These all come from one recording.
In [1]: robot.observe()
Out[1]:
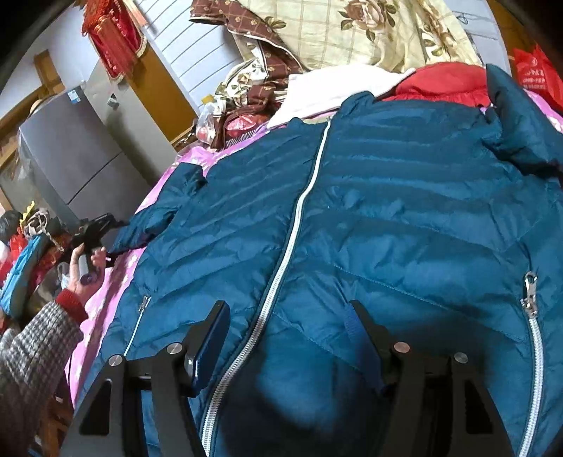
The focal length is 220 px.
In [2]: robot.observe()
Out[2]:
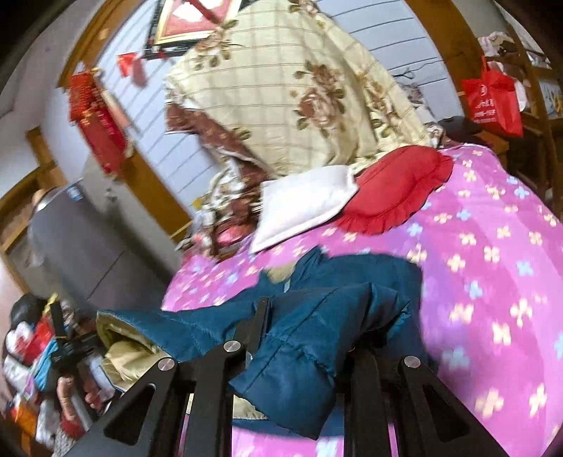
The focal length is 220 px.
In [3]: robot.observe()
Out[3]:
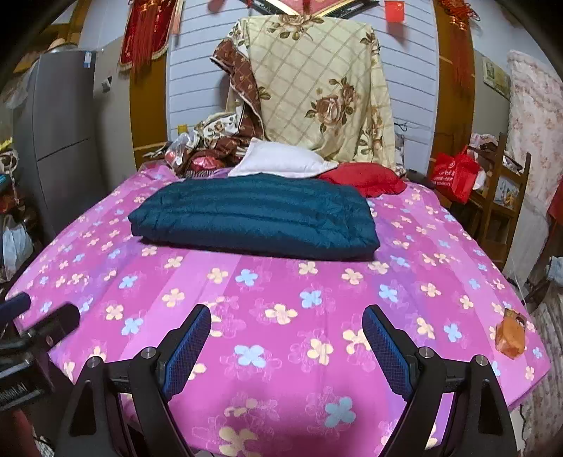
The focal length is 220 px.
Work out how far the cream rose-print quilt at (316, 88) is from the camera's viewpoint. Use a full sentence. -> The distance between the lens and the cream rose-print quilt at (316, 88) is 879 mm.
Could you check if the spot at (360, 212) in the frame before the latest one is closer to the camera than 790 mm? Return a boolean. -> true
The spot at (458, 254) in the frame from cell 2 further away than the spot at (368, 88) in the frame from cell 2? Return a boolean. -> false
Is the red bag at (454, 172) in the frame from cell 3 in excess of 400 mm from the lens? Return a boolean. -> true
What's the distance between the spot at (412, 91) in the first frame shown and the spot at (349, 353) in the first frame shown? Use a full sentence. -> The actual distance between the spot at (412, 91) in the first frame shown and the spot at (349, 353) in the first frame shown is close to 508 mm.
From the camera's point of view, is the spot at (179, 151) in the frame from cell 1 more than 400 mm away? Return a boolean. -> true
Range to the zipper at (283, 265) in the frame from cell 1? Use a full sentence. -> In camera coordinates, the zipper at (283, 265) in the frame from cell 1 has a depth of 165 mm.
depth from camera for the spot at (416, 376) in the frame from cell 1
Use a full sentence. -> In camera coordinates, the spot at (416, 376) in the frame from cell 1 has a depth of 53 mm.
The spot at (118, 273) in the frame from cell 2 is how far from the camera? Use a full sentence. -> From where the picture was taken, the spot at (118, 273) in the frame from cell 2 is about 1194 mm away.
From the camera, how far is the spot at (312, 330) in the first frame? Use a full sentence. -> The spot at (312, 330) in the first frame is at a depth of 118 mm.
